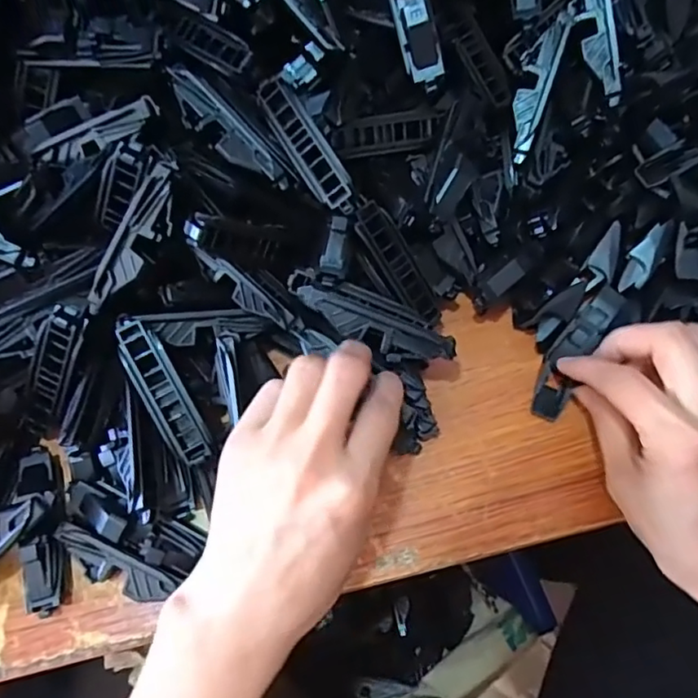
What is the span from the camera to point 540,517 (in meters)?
0.303

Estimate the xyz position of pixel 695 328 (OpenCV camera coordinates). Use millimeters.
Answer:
(160, -10, 269)

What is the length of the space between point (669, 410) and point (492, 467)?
9.5 centimetres

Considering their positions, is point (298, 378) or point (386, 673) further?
point (386, 673)

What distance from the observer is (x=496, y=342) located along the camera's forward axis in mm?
341

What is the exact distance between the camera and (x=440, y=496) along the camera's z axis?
12.12 inches

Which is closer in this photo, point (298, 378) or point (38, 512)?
point (298, 378)

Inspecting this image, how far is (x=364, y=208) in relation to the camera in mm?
300

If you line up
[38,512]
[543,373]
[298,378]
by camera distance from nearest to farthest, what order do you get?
[298,378]
[38,512]
[543,373]

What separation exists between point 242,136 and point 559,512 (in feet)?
0.827

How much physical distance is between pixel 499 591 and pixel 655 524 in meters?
0.400

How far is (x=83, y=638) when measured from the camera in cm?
27.8

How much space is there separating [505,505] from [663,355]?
10.9 centimetres

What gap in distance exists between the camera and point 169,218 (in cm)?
27.8

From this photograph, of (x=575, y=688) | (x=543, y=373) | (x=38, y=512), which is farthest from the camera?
(x=575, y=688)

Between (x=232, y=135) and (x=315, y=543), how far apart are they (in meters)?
0.200

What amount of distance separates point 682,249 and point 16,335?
347mm

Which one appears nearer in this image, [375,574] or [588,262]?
[375,574]

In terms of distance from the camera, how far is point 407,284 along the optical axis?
31.9 centimetres

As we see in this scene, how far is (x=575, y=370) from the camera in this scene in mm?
294

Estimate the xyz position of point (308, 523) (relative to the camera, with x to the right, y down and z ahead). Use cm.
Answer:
(-1.5, 6.6, 22.1)

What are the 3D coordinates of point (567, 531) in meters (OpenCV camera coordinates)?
(0.112, 0.093, 0.298)

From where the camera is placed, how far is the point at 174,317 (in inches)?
11.76
